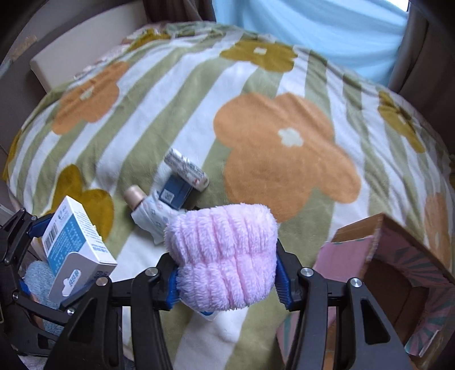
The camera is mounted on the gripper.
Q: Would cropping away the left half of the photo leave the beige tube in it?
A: No.
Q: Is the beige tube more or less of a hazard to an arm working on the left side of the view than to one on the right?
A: More.
